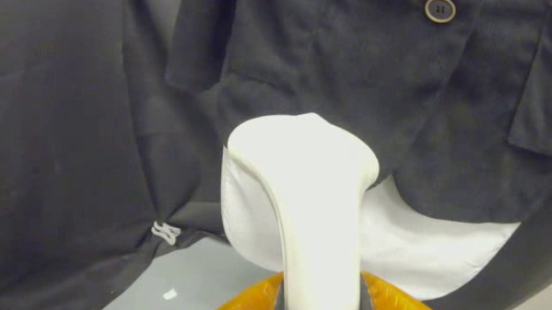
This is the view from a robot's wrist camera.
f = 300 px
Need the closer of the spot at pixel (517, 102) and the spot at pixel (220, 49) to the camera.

The spot at pixel (517, 102), by the look of it.

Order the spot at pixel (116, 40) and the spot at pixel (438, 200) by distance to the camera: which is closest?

Should be the spot at pixel (438, 200).

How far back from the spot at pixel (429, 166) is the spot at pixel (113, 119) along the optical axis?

24.6 inches.

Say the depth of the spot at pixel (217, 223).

Looks like 48.0 inches.

